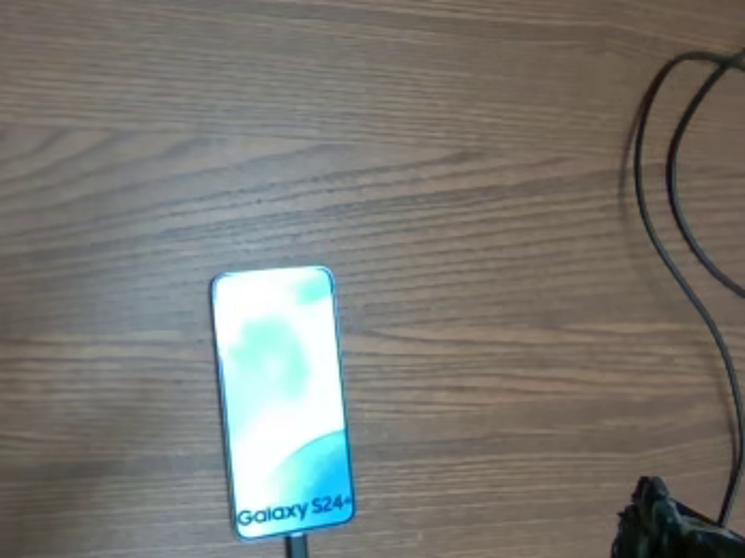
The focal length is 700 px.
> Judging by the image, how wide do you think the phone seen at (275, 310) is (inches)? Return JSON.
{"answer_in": 3}
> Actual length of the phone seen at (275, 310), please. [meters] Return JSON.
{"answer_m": 0.16}
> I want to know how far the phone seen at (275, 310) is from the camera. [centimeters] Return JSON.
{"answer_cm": 42}
